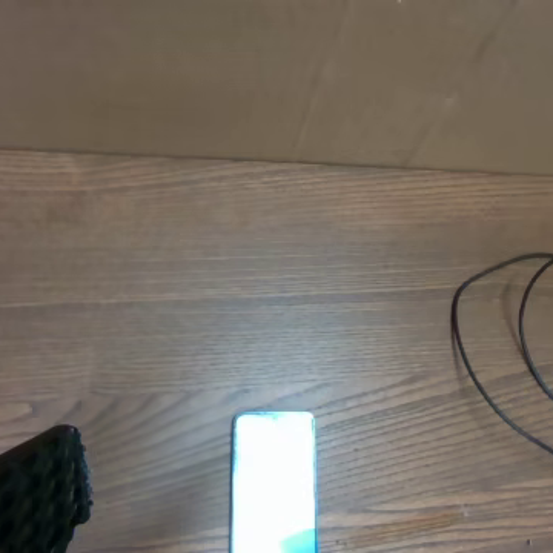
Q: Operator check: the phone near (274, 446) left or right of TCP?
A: Left
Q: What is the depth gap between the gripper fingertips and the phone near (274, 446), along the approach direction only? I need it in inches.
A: About 10.7 in
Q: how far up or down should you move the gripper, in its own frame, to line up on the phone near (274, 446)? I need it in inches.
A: 10.6 in down
